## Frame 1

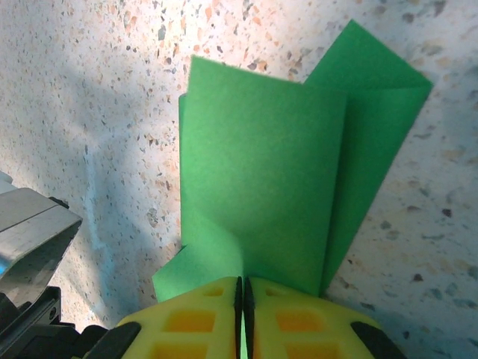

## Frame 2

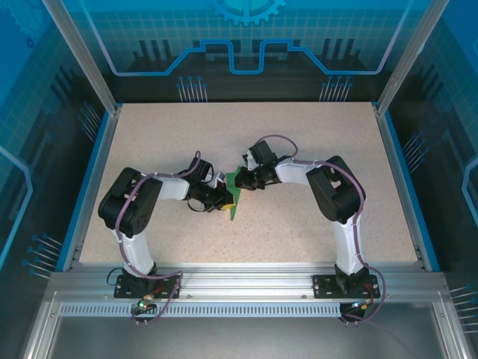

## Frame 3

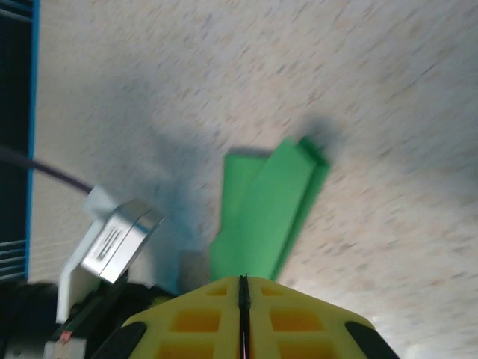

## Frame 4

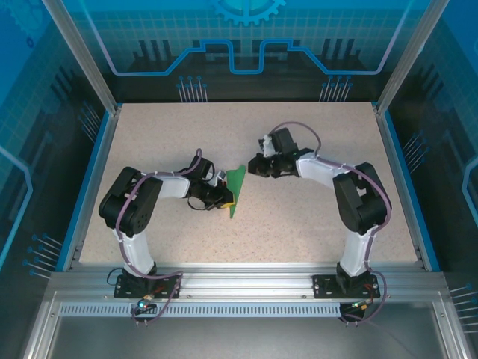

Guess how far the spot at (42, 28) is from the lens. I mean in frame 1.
Somewhere near 6.6 in.

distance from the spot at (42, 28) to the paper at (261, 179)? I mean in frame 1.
Somewhere around 6.8 in.

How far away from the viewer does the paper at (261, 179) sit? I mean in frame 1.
Estimated at 3.0 in.

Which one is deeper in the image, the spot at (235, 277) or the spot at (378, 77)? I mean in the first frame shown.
The spot at (235, 277).

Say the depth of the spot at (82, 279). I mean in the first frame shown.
Its depth is about 7.7 in.

